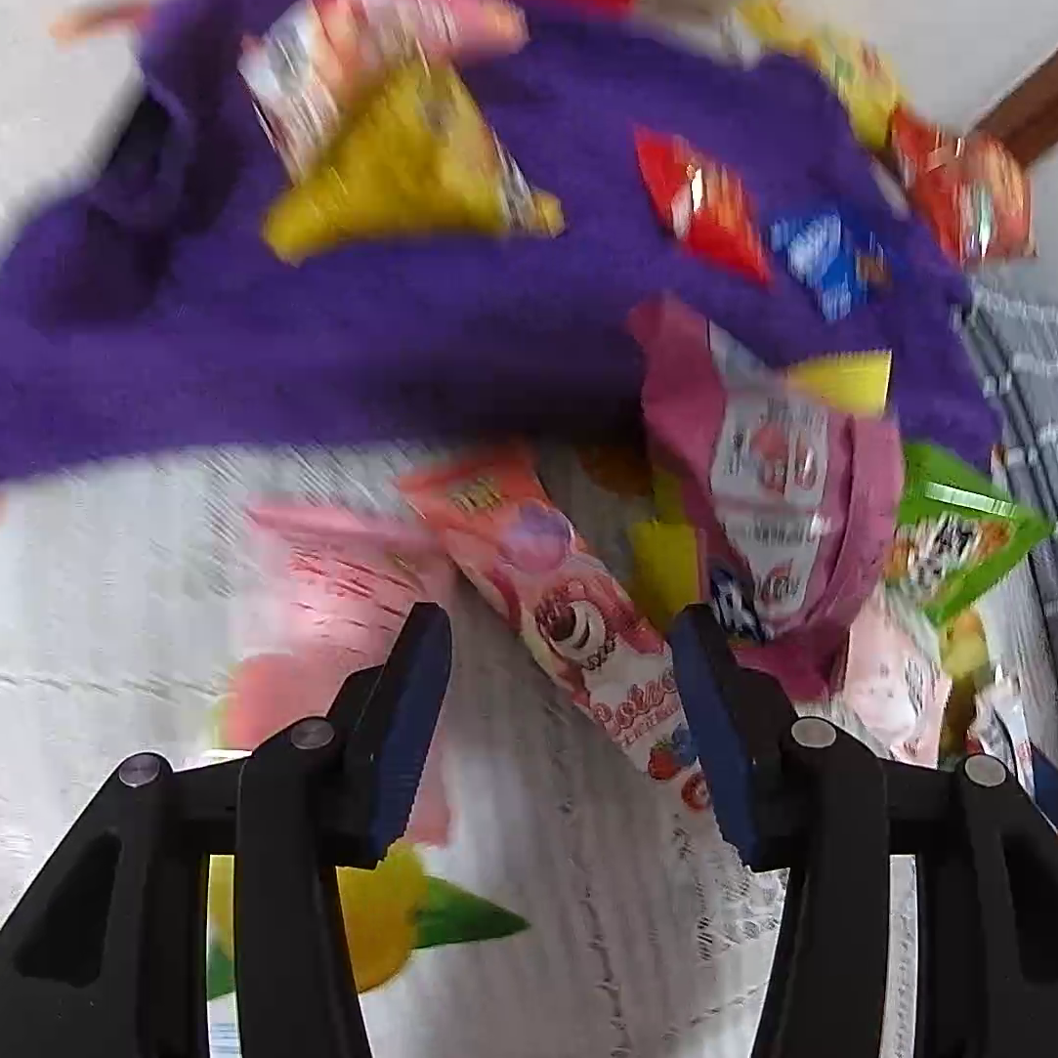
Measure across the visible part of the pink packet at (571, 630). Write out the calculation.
True size ≈ 2.6 cm
Edges: (535, 658), (623, 591)
Apparent size = √((623 − 535)² + (658 − 591)²) = 111 px
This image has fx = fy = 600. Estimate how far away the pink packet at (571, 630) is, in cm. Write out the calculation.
Depth = focal length × true size ÷ apparent size = 600 × 2.6 ÷ 111 = 14.1 cm
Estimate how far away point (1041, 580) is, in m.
0.244
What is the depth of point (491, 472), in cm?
14.8
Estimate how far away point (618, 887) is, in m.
0.130
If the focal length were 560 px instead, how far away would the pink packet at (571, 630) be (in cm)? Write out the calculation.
Depth = focal length × true size ÷ apparent size = 560 × 2.6 ÷ 111 = 13.1 cm
